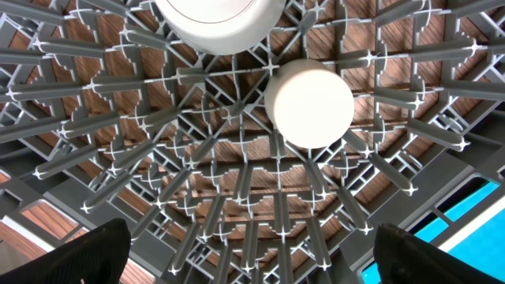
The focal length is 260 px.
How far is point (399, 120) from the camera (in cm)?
28.6
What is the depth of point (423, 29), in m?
0.258
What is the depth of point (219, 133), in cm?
29.5
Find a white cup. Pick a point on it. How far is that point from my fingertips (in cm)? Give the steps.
Where the fingertips would meet: pixel (250, 233), depth ≈ 9.5 cm
White cup: pixel (308, 102), depth ≈ 17.8 cm
Ahead = object depth - fingertip depth = 17.8 - 9.5 = 8.3 cm
Right of the fingertips ≈ 4.0 cm
Down from the fingertips ≈ -6.1 cm
Distance = √(ahead² + right² + down²) = √(8.3² + 4.0² + (-6.1)²) = 11.0 cm
